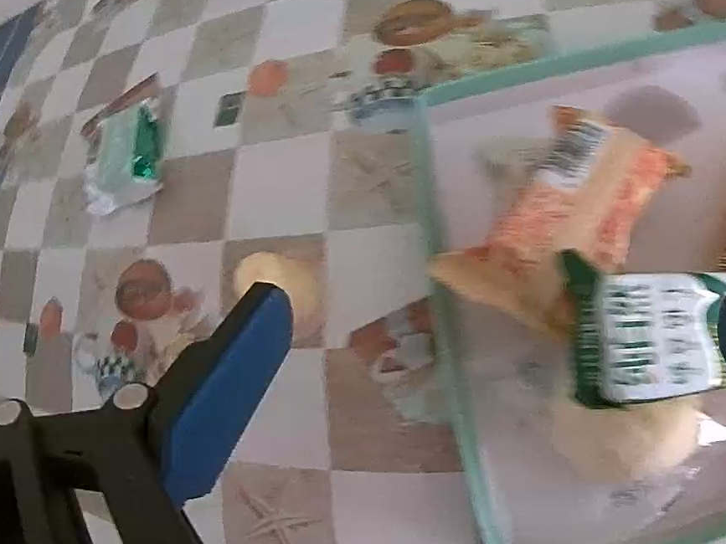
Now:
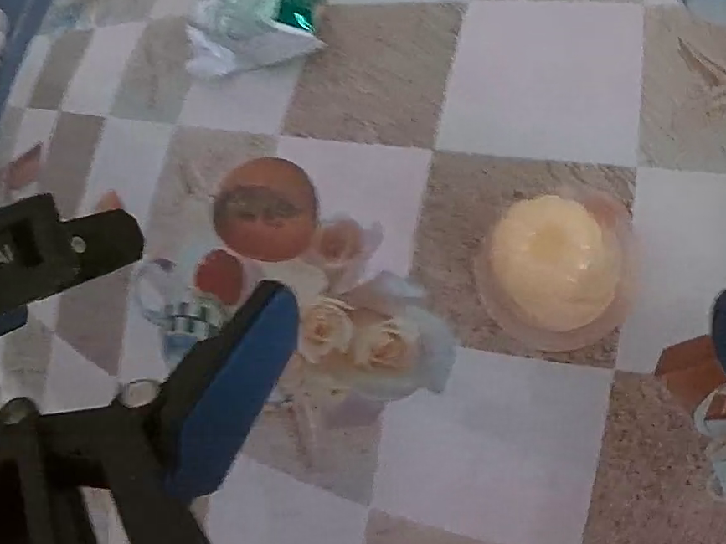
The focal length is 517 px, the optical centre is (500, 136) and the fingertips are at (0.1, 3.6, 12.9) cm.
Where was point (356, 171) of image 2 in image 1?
[187, 260]
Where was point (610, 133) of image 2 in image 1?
[311, 215]
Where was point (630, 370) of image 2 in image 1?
[334, 347]
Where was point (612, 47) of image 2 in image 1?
[313, 162]
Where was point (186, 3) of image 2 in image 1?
[80, 166]
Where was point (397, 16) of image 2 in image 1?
[201, 162]
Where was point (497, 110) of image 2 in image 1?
[254, 212]
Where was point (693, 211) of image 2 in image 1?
[359, 252]
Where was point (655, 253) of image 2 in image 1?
[339, 279]
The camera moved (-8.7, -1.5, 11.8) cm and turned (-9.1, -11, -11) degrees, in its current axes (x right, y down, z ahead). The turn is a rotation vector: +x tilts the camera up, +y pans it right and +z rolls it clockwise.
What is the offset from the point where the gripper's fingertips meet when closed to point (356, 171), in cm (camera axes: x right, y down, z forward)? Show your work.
Same point in image 1: (187, 260)
Lens distortion: too large to triangulate
Estimated depth ≈ 17.6 cm
Right of the camera ≈ -5.1 cm
Down from the camera ≈ 1.2 cm
From the fingertips = (right, down, depth) − fingertips = (-5.1, 1.2, 17.6) − (0.1, 3.6, 12.9) = (-5.2, -2.4, 4.7) cm
Is that point where the fingertips would close? no
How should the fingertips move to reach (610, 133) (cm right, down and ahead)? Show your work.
Same point in image 1: (311, 215)
Lens distortion: too large to triangulate
Estimated depth ≈ 16.2 cm
Right of the camera = (x − centre x) × depth ÷ focal length = (610 − 500) × 16.2 ÷ 517 = 3.4 cm
Down from the camera = (y − centre y) × depth ÷ focal length = (133 − 136) × 16.2 ÷ 517 = -0.1 cm
From the fingertips = (right, down, depth) − fingertips = (3.4, -0.1, 16.2) − (0.1, 3.6, 12.9) = (3.3, -3.7, 3.3) cm
Is that point where the fingertips would close? no
